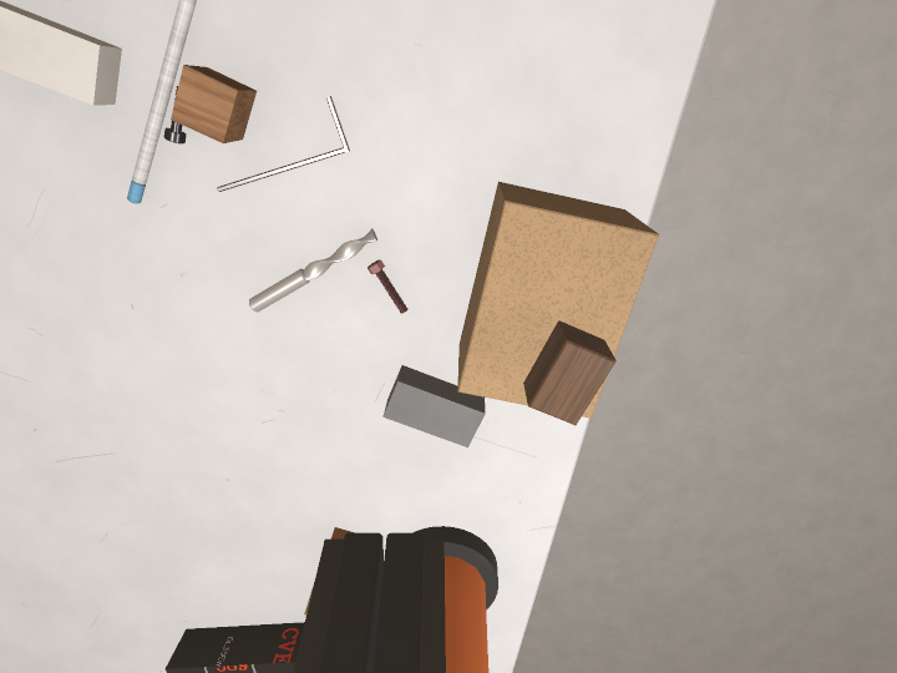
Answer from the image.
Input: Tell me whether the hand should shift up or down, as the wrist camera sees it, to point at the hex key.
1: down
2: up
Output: 2
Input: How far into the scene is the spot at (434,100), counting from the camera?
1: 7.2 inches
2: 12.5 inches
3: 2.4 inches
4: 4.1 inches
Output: 2
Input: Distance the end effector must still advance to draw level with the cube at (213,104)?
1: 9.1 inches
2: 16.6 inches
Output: 1
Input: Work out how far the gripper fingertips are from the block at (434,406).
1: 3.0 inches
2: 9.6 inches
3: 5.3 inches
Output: 2
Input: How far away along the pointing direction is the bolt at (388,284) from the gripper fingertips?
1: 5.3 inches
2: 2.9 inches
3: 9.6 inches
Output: 3
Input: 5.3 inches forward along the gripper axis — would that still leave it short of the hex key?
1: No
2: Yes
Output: 2
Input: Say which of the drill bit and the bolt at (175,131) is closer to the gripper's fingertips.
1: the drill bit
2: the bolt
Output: 1
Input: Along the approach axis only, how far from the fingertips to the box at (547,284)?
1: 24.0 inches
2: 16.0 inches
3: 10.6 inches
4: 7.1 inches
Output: 4
